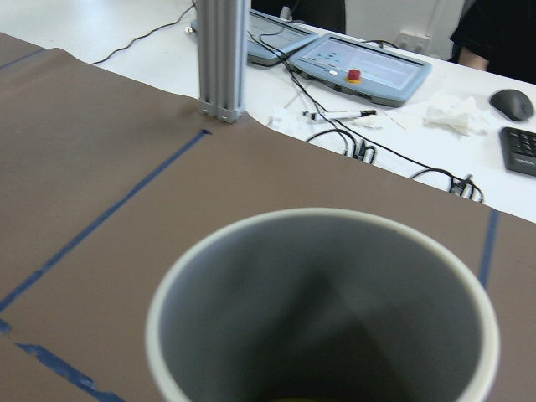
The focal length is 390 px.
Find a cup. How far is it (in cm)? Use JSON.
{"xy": [322, 305], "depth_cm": 14.5}
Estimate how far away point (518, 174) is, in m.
0.714
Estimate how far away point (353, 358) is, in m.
0.149
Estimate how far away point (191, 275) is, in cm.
11.8
